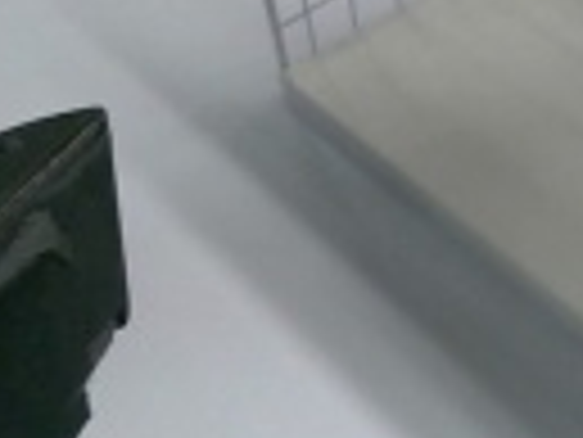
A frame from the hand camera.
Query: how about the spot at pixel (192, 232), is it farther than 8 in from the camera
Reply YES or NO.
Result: YES
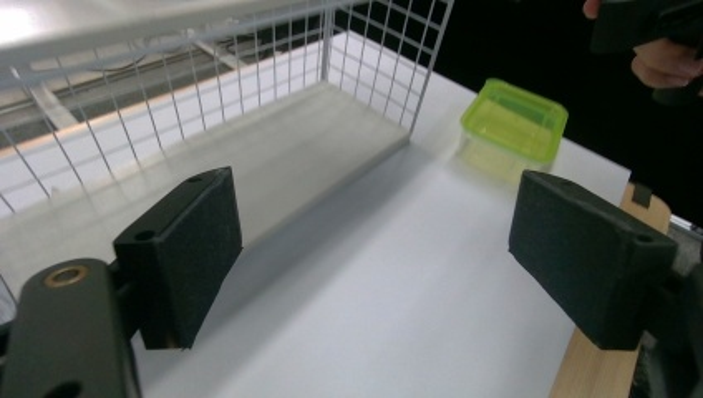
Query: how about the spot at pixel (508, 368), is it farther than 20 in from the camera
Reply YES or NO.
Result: NO
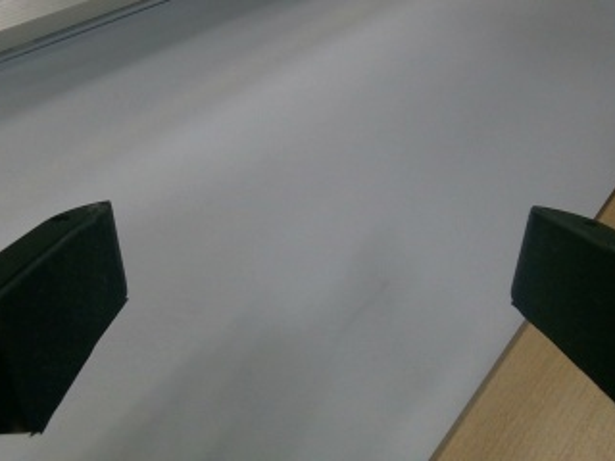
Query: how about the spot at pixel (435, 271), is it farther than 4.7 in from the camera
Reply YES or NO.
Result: YES
